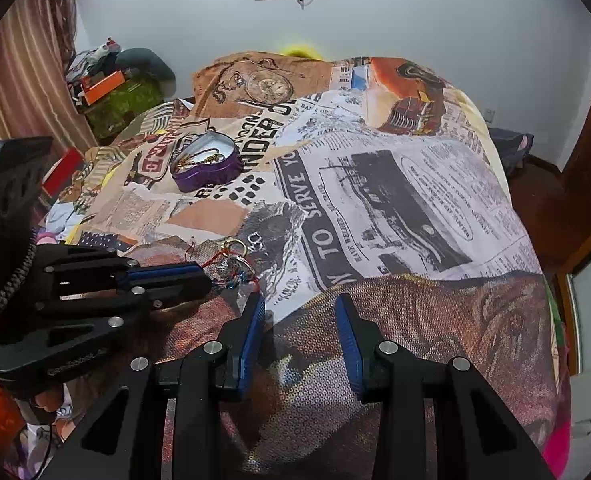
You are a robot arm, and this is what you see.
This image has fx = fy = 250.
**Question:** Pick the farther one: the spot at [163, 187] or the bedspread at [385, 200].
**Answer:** The spot at [163, 187], by depth.

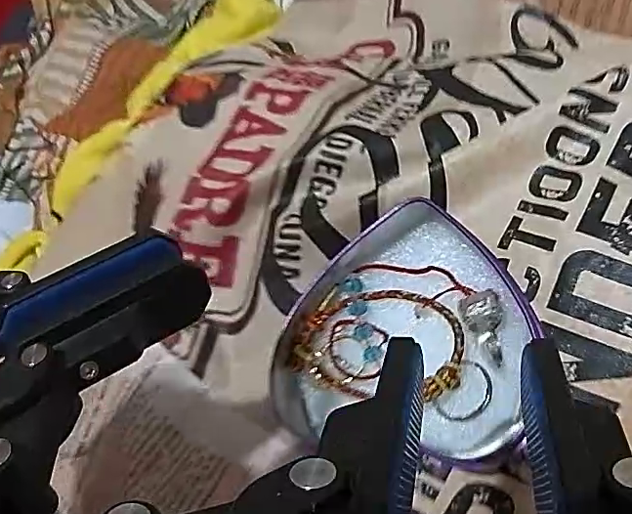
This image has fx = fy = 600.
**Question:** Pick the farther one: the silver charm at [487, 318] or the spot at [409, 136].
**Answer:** The spot at [409, 136], by depth.

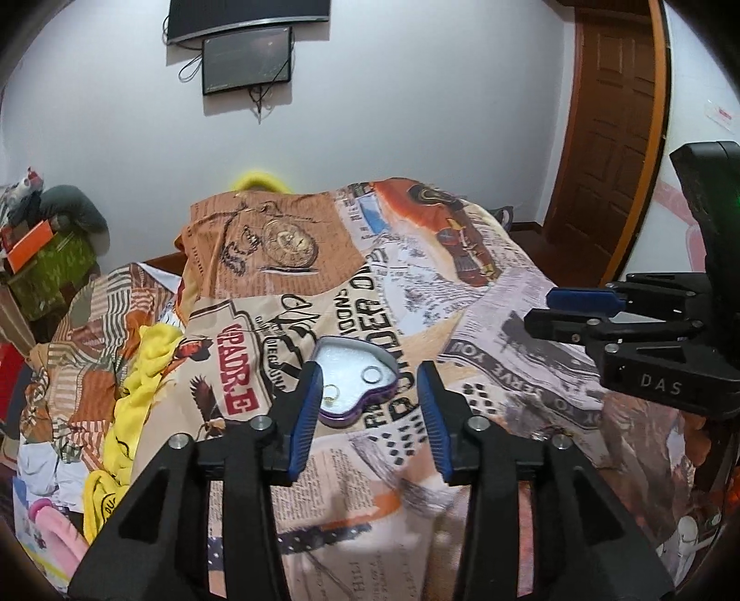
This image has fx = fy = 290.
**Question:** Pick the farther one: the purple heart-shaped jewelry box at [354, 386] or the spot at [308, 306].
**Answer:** The spot at [308, 306], by depth.

